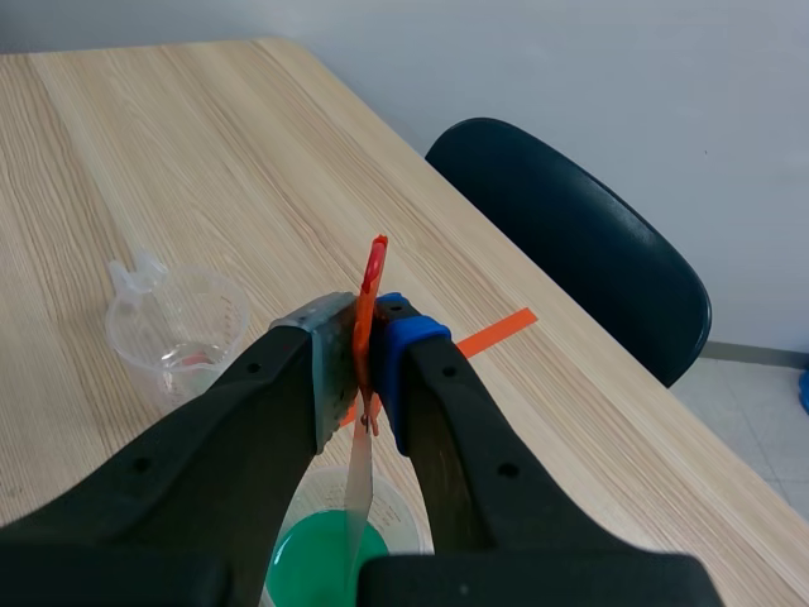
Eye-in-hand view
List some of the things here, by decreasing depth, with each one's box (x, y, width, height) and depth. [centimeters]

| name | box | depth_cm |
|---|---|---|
| dark chair | [426, 119, 286, 268] | 58.8 |
| orange tape strip | [340, 307, 197, 120] | 50.2 |
| clear plastic measuring cup | [106, 250, 143, 162] | 43.5 |
| cup with green liquid | [262, 467, 160, 140] | 31.7 |
| blue object | [377, 293, 74, 162] | 10.4 |

